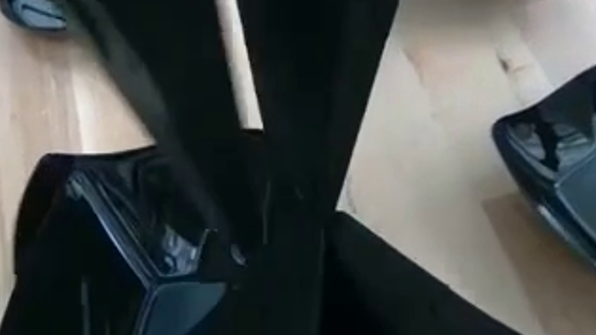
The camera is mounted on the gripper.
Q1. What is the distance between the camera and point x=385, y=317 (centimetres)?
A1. 7.0 centimetres

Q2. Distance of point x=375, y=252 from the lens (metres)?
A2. 0.089 metres

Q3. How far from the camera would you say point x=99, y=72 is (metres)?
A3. 0.244 metres

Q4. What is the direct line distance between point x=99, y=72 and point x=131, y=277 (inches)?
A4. 3.8 inches

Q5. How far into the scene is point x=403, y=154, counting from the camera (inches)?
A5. 8.9 inches

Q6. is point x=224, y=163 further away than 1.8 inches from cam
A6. yes

